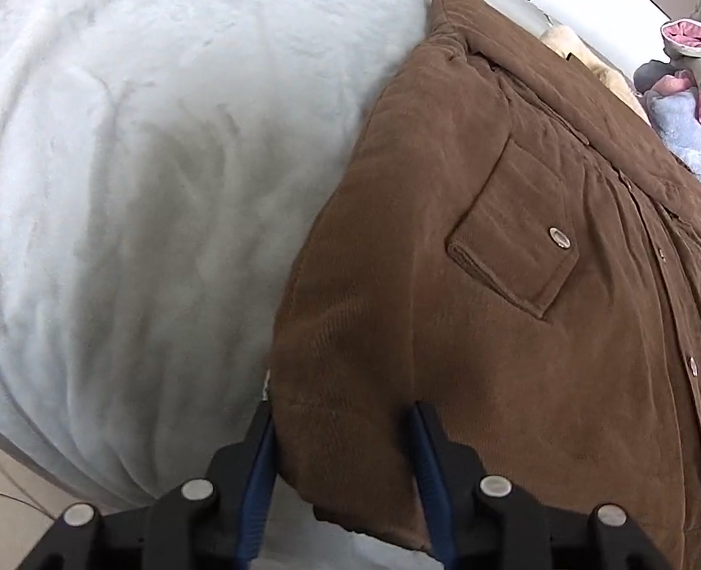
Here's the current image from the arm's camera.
Which has the larger distance to the camera, the spot at pixel (56, 447) or the spot at pixel (312, 170)?
the spot at pixel (312, 170)
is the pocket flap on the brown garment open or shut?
it's shut
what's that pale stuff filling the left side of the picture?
a soft, light grey blanket
Depth to the jacket seen at (524, 306), please.
165 millimeters
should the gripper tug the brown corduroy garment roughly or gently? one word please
gently
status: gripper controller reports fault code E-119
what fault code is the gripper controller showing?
the gripper controller is showing fault code E-119.
